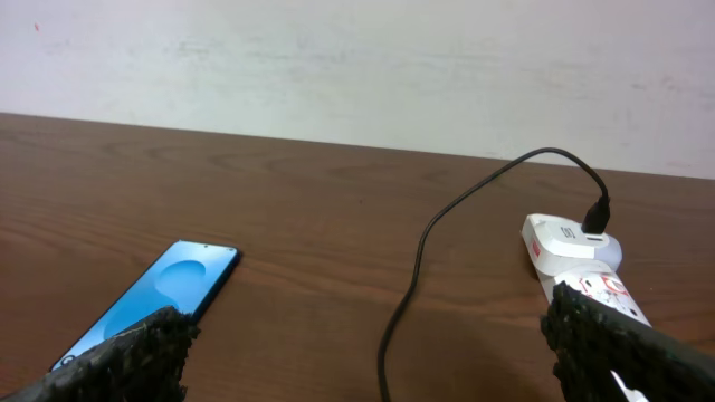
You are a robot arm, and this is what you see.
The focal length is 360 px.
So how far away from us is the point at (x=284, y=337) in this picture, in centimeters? 28.8 cm
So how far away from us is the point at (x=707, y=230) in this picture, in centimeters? 43.0 cm
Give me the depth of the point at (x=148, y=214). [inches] 17.0 in
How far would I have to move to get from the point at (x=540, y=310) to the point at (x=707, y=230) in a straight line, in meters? 0.289 m
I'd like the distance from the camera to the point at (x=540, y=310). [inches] 12.5 in
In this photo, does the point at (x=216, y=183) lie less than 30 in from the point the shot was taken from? Yes
